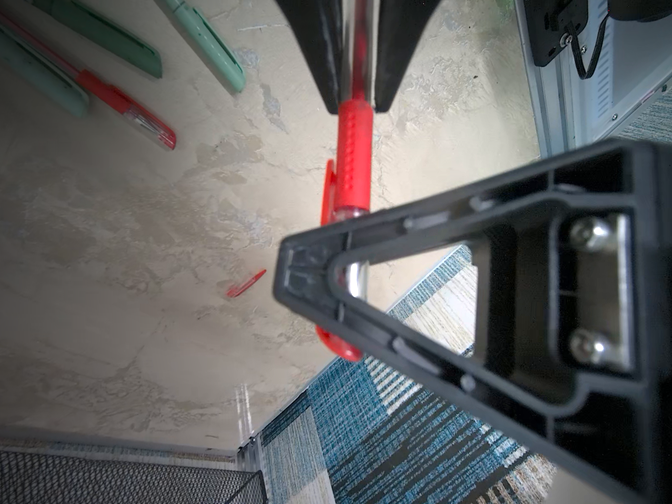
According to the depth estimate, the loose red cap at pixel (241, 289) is thirty-five centimetres from the camera.
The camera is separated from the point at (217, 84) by twenty-five centimetres.
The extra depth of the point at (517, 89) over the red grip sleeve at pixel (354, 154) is twenty-six centimetres.
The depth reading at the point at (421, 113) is thirty-one centimetres.
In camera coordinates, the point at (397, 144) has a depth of thirty-two centimetres.
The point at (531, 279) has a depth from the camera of six centimetres.
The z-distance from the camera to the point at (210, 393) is forty-three centimetres.
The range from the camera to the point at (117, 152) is twenty-five centimetres.
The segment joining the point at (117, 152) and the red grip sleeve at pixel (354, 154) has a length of twenty-five centimetres.
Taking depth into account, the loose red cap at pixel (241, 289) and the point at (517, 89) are forty-one centimetres apart.
